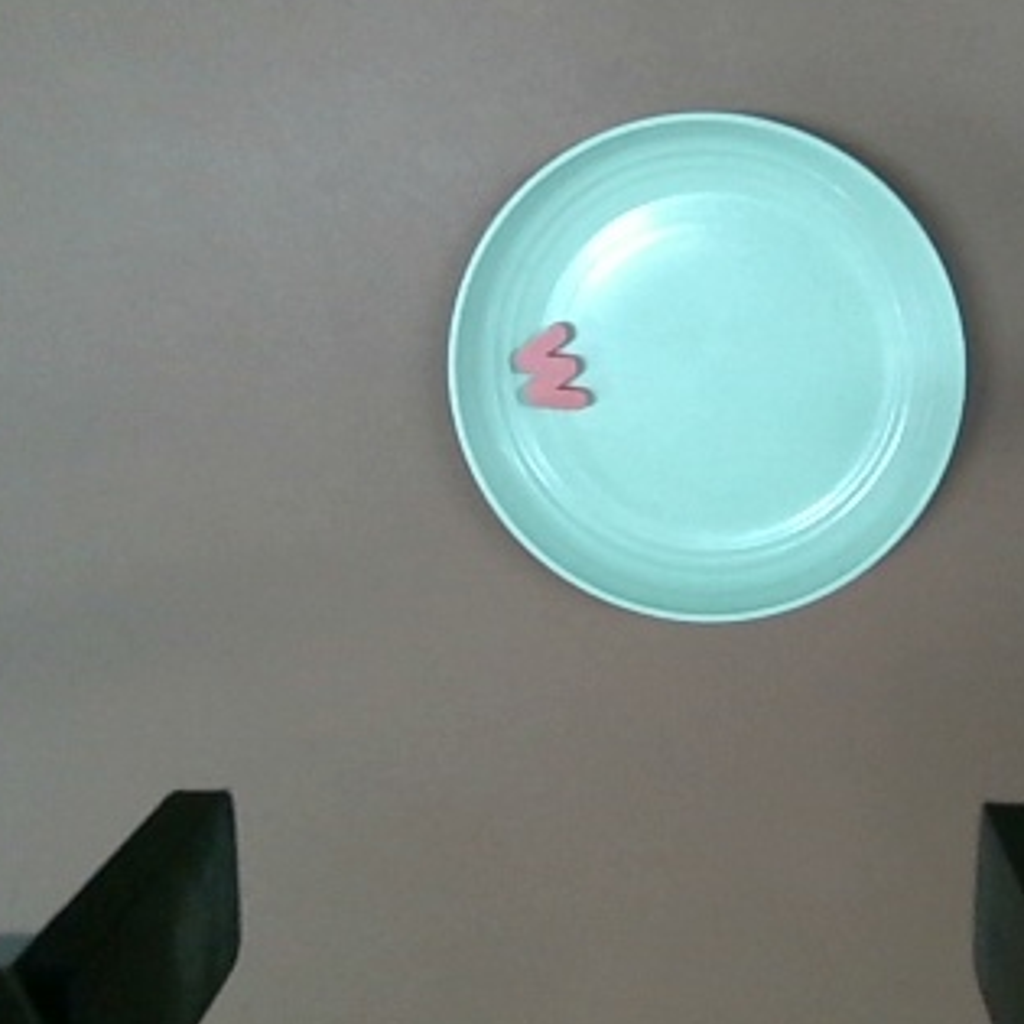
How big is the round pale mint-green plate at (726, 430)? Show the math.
Actual size ≈ 20.0 cm
Opposite edges: (450, 367), (963, 367)
Size in pixels = 963 - 450 = 513 px
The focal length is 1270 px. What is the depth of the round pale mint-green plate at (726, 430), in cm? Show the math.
Depth = focal length * actual size / size in pixels = 1270 * 20.0 / 513 = 49.5 cm
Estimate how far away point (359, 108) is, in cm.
50.5
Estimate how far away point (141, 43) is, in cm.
50.7
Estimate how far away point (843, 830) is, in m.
0.55
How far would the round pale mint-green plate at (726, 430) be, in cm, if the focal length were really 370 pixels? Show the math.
Depth = focal length * actual size / size in pixels = 370 * 20.0 / 513 = 14.4 cm
